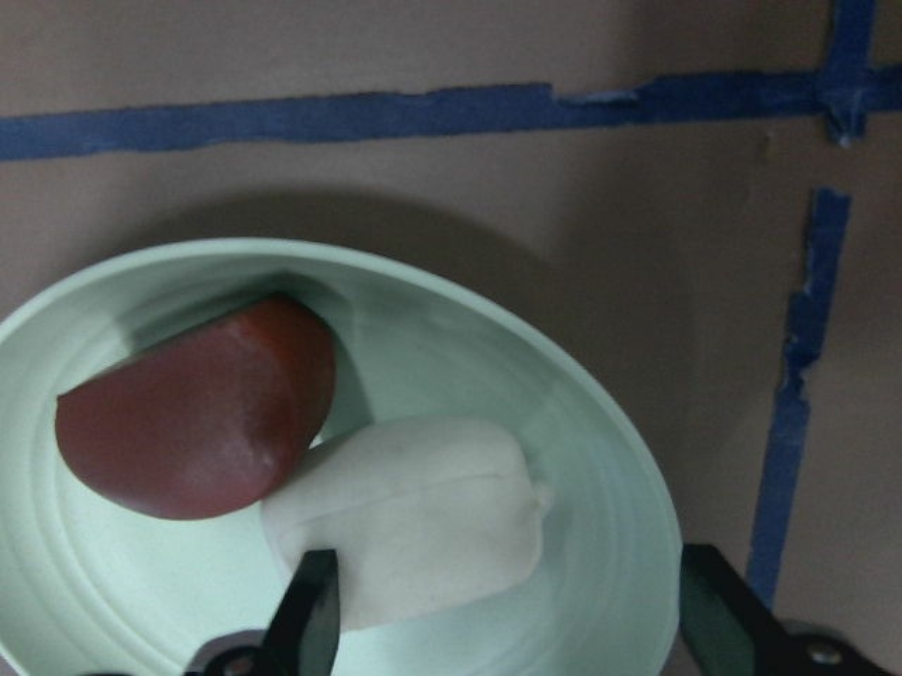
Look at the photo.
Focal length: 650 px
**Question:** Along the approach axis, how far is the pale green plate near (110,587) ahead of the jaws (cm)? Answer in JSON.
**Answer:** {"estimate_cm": 4}

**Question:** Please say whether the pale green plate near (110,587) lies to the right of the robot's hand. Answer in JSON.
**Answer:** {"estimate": false}

